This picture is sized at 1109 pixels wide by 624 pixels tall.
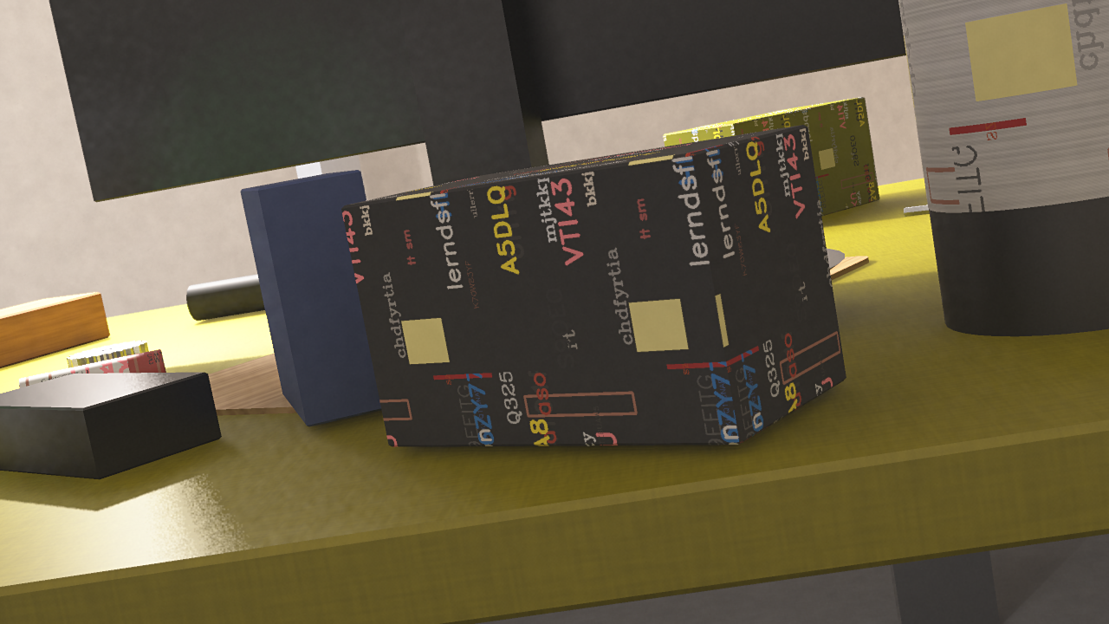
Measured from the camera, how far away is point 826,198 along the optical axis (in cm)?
91.0

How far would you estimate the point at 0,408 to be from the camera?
1.686 feet

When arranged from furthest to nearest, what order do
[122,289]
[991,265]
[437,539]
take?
[122,289], [991,265], [437,539]

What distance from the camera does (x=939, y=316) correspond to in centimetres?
49.5

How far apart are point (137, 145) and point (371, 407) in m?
0.383

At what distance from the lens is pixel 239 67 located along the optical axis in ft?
2.546

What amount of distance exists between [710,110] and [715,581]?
483.4 centimetres

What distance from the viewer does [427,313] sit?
41.0 centimetres

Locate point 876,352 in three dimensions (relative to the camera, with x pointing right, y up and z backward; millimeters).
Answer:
(104, -13, -454)

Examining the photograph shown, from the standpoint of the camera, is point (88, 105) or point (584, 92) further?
point (88, 105)

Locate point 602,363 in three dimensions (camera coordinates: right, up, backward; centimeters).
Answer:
(1.3, -1.4, -37.7)

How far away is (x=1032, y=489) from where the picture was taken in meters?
0.332

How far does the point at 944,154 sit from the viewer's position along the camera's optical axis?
44.8 centimetres

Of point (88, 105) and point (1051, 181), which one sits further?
point (88, 105)

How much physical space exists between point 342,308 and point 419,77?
0.828ft

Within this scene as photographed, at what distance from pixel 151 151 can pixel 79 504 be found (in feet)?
1.323

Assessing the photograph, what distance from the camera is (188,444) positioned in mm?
500
